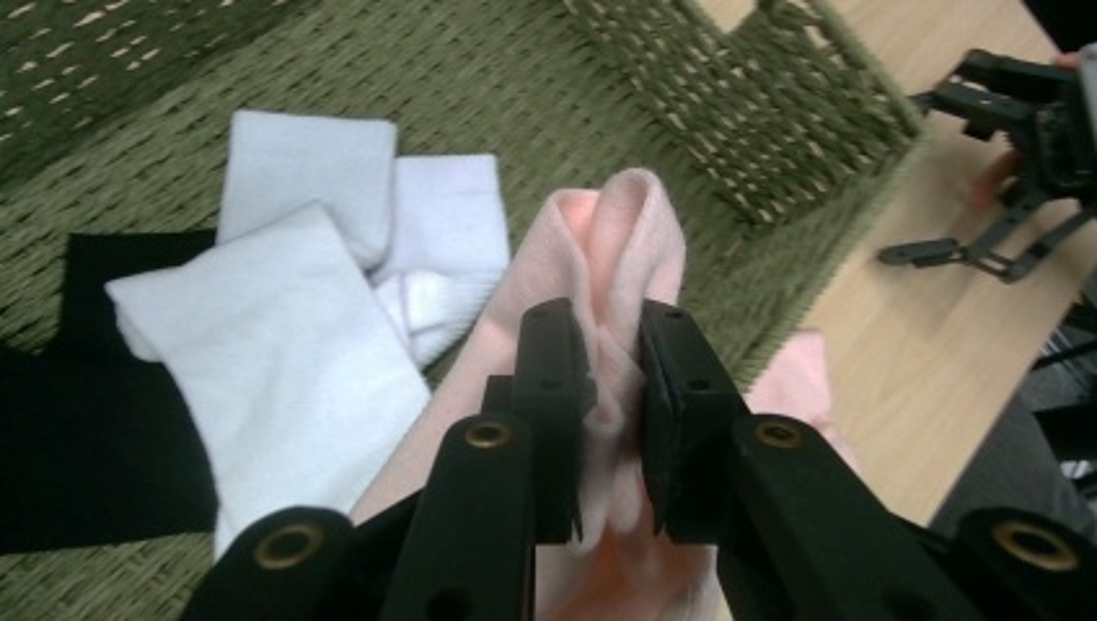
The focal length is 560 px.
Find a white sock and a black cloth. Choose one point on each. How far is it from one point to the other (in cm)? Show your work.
White sock: at (260, 319), depth ~ 21.3 cm
Black cloth: at (104, 464), depth ~ 20.3 cm
Offset across the image ~ 7.4 cm
Depth offset = 21.3 - 20.3 = 1.0 cm
Straight-line distance = sqrt(offset across the image**2 + depth offset**2) = sqrt(7.4**2 + 1.0**2) = 7.5 cm
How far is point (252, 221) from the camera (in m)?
0.237
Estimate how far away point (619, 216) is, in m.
0.120
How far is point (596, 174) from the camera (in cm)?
30.0
